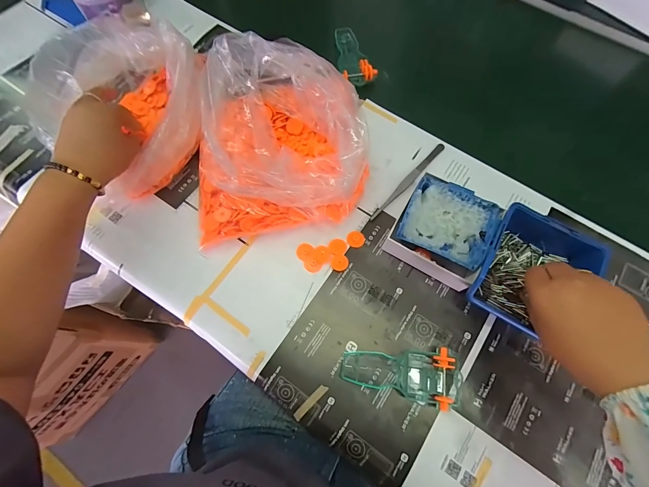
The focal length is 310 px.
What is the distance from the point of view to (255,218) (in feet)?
1.196

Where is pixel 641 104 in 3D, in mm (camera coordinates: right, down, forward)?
(762, -334, 736)

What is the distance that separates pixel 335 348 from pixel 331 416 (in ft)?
0.224

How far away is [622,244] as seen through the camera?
0.392 metres

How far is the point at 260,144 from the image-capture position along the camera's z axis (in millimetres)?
389

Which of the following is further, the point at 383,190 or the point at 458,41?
the point at 458,41

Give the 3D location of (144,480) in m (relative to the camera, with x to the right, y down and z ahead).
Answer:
(-0.129, 0.169, 0.219)

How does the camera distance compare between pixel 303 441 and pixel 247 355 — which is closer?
pixel 247 355

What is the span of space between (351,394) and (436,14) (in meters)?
0.859

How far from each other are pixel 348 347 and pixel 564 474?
0.249m

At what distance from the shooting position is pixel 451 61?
75.1cm

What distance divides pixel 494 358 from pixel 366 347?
144mm

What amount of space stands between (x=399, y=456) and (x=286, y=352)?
0.515ft

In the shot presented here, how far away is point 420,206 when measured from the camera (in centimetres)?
37.5

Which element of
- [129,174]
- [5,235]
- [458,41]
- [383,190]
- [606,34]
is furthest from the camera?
[458,41]

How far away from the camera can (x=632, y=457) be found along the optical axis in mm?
214

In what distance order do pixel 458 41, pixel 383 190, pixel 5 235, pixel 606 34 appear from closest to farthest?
pixel 5 235, pixel 383 190, pixel 606 34, pixel 458 41

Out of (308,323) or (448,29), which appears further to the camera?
(448,29)

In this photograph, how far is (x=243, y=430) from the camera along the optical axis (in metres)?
0.438

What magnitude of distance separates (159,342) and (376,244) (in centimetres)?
91.5

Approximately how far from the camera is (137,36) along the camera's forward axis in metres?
0.374

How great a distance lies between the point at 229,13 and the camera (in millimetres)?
1005

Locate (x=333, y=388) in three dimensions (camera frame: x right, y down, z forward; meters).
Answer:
(0.010, 0.158, 0.335)
